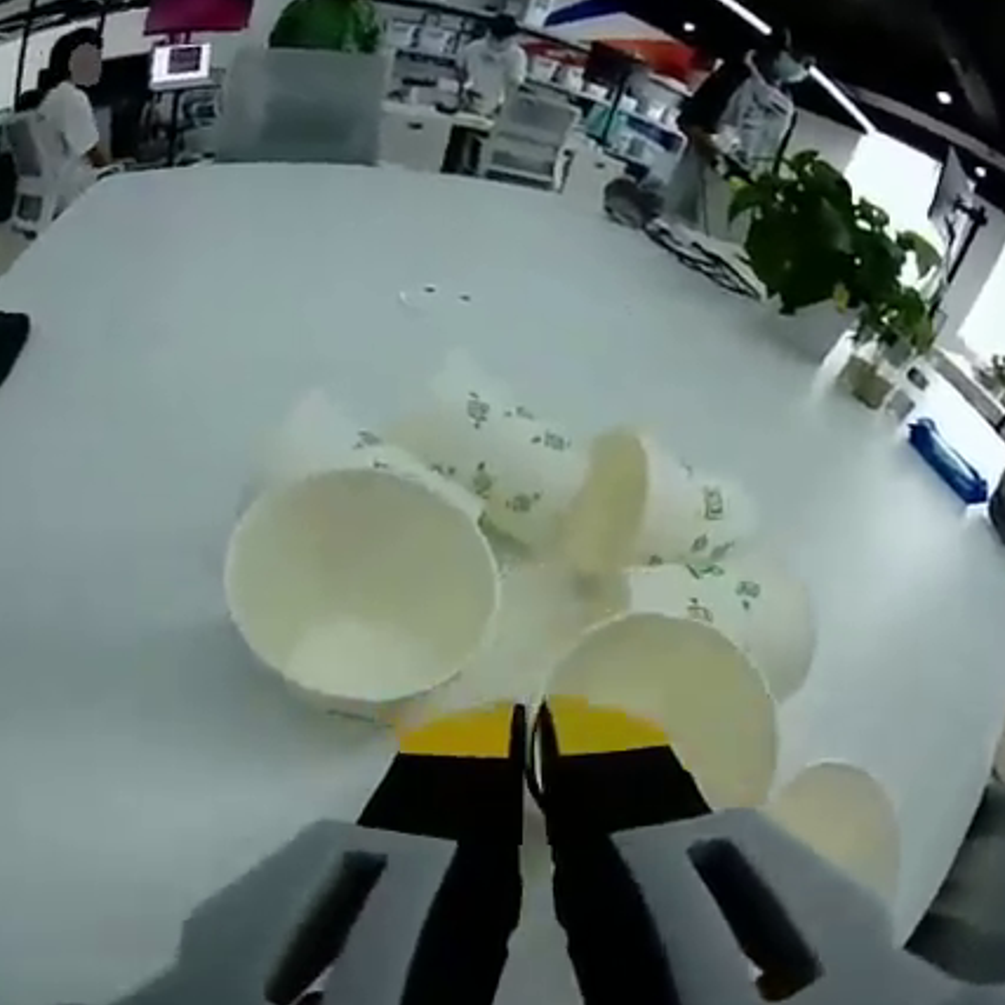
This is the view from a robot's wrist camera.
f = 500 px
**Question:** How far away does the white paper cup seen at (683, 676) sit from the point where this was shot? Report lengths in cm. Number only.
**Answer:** 13

